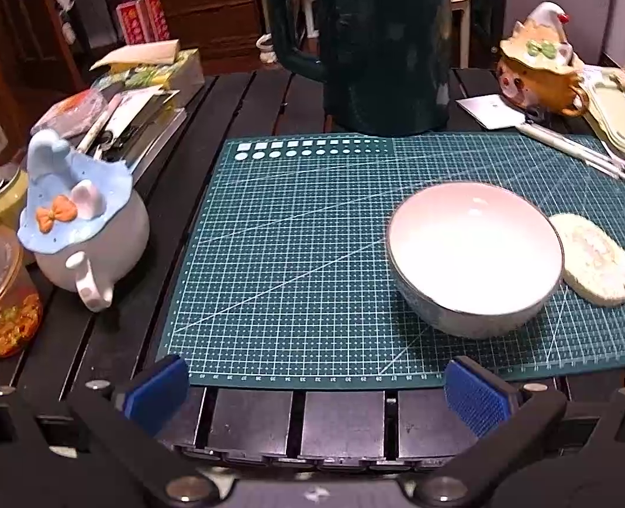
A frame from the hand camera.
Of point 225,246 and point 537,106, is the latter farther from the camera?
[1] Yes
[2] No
[1]
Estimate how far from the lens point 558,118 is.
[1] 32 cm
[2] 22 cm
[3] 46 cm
[3]
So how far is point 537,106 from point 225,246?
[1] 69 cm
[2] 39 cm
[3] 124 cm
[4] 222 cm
[2]
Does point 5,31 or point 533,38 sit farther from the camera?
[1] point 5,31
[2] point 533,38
[1]
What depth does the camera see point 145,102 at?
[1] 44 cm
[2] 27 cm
[1]
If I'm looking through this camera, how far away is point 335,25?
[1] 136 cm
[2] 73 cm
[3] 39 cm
[3]
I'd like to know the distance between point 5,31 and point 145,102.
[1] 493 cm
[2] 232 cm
[2]
